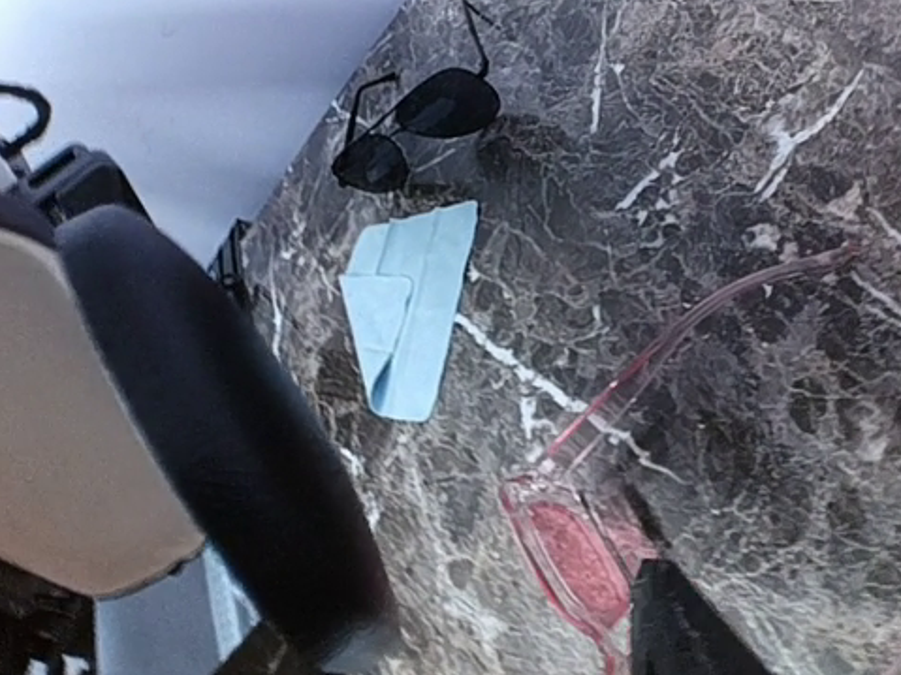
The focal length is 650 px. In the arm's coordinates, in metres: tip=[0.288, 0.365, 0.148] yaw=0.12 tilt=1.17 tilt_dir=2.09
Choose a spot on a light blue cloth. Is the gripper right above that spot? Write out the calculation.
Light blue cloth: at (403, 282)
Spot straight below the gripper: (777, 591)
Error right in the image ≈ -0.205 m
Error up in the image ≈ 0.204 m
Image right, in the arm's axes = (cos(yaw), sin(yaw)) = (cos(0.12), sin(0.12)) = (0.993, 0.120)
Image up, in the arm's axes = (-sin(yaw), cos(yaw)) = (-0.120, 0.993)
Move = error right × image right + error up × image up = -0.205 × (0.993, 0.120) + 0.204 × (-0.120, 0.993) = (-0.228, 0.178) m
New position = tip + move = (0.288, 0.365) + (-0.228, 0.178) = (0.060, 0.543) m
Distance to move = √((-0.228)² + 0.178²) = 0.289 m
Lined up (within 0.02 m)? 0.289 ≥ 0.02, so no
